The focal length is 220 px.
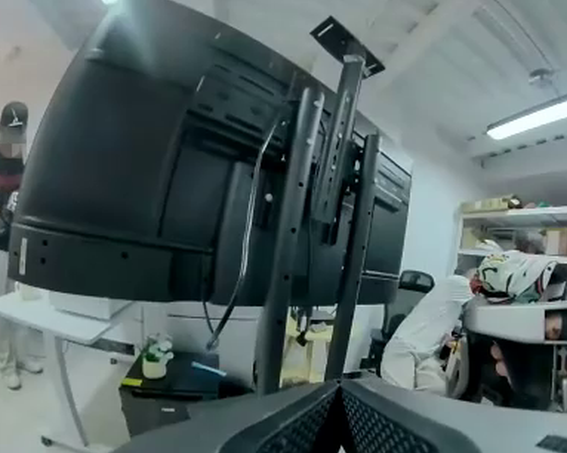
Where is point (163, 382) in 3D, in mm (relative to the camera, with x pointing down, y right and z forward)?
(654, -572, 836)

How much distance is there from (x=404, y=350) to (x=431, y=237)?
1.438 metres

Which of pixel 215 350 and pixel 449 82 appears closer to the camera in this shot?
pixel 215 350

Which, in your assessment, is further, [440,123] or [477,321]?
[440,123]

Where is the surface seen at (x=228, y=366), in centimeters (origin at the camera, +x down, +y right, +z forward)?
(81.3, -36.5, 120.3)

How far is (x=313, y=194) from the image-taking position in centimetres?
52.8

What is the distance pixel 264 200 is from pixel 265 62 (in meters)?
0.390

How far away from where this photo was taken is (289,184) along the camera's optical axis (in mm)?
447

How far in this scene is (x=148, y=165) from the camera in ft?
1.434

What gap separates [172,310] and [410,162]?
1434 millimetres

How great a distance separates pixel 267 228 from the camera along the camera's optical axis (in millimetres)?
520

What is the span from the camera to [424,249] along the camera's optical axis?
2.049 metres

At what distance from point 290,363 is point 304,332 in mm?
524

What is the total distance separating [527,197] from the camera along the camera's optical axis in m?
2.077

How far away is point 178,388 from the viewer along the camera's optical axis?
0.816 meters

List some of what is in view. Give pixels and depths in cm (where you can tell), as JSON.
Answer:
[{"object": "thin dark cable", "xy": [245, 243]}, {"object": "screen stand", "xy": [357, 234], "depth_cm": 54.7}]

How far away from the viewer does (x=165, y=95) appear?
44.7 cm

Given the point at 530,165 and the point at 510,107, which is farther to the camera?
the point at 530,165
